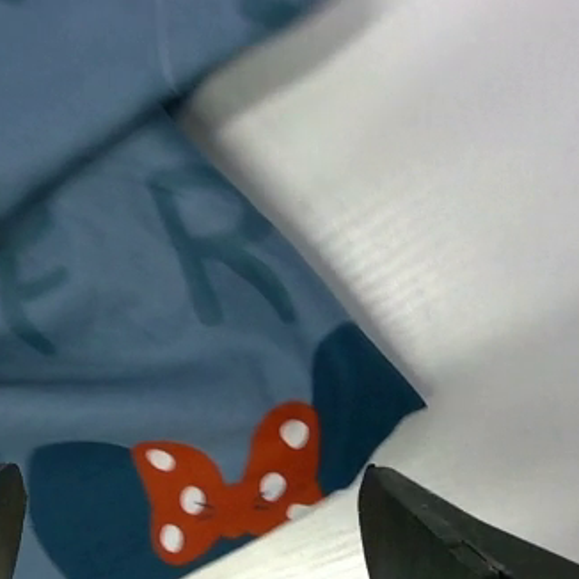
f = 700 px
In a straight line, how far is the red polka-dot bow located at x=221, y=482 from the fingertips? Answer in millimetres. A rough figure will do. 102
